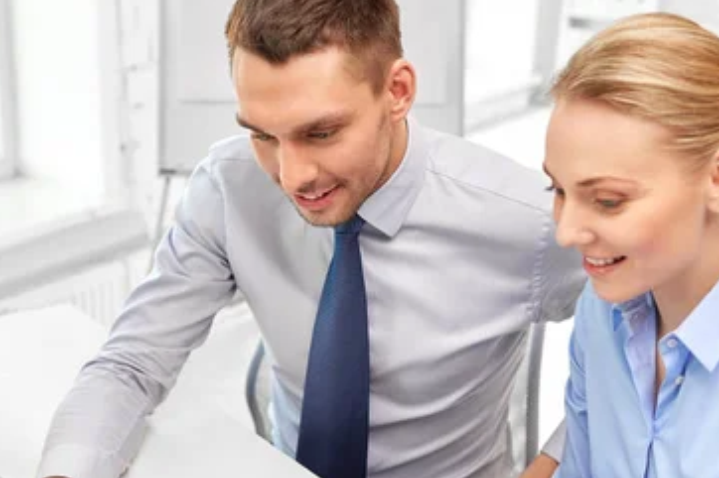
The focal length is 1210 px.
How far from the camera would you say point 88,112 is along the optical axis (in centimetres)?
273

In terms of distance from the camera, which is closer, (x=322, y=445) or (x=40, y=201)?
(x=322, y=445)

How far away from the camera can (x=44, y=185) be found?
283cm

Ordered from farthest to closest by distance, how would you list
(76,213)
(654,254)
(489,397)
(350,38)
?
1. (76,213)
2. (489,397)
3. (350,38)
4. (654,254)

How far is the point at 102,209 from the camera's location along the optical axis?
8.99ft

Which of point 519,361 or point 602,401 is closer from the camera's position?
point 602,401

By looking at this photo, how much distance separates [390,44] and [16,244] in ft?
4.71

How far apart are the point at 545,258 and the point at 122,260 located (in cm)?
152

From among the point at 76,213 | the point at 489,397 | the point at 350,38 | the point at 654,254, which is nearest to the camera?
the point at 654,254

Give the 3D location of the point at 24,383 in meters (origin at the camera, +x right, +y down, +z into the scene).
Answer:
(-0.41, 0.18, 1.50)

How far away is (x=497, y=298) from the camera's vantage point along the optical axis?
4.94ft

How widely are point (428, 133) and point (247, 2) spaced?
317 mm

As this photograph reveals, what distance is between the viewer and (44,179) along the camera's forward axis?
2854 mm

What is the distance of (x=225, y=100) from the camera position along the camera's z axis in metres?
2.43

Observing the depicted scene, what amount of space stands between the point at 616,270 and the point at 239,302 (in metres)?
2.29

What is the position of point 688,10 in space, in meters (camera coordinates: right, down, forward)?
(1.15, -0.80, 4.26)

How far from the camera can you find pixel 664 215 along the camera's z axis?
100 centimetres

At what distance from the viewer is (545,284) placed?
4.94 ft

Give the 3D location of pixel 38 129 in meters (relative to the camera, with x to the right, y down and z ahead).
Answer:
(-0.74, -0.25, 2.82)

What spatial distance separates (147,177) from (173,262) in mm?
1353

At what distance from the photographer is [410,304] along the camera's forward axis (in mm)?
1506

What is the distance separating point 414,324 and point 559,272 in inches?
7.5

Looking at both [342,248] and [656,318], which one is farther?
[342,248]
